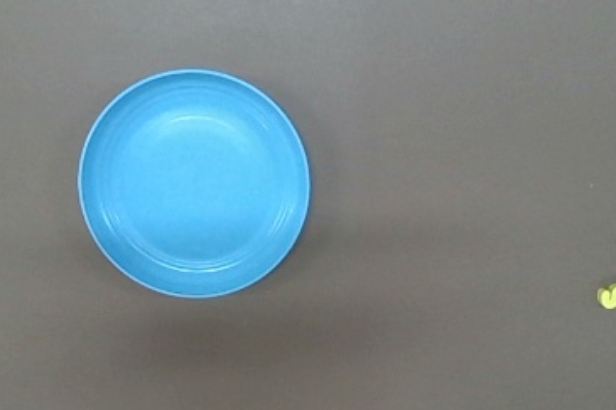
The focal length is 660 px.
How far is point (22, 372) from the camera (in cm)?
61.7
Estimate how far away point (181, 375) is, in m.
0.616
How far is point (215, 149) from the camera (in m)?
0.564
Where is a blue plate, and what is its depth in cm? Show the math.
Location: (193, 171)
Edge pixels: (80, 183), (309, 183)
Size in pixels = 309 - 80 = 229 px
Real size ~ 19.5 cm
Distance = focal length * real size / size in pixels = 660 * 19.5 / 229 = 56.2 cm
